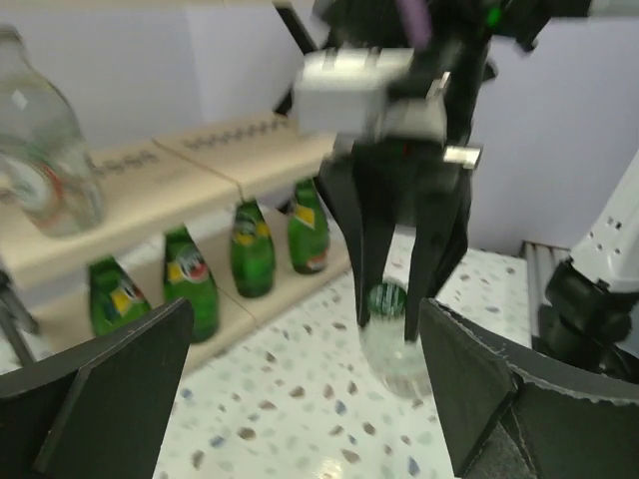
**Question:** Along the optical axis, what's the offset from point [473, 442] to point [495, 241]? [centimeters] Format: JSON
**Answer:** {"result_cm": 69.9}

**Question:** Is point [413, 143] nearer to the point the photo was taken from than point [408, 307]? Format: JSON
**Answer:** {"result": true}

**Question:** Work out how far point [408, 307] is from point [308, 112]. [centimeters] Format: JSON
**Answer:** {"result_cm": 13.8}

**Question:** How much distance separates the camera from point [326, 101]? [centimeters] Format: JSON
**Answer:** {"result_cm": 16.1}

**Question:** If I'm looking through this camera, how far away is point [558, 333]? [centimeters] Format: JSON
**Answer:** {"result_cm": 50.3}

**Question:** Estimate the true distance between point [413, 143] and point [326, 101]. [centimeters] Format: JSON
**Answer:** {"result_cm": 6.1}

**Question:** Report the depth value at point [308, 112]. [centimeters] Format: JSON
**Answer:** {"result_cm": 16.7}

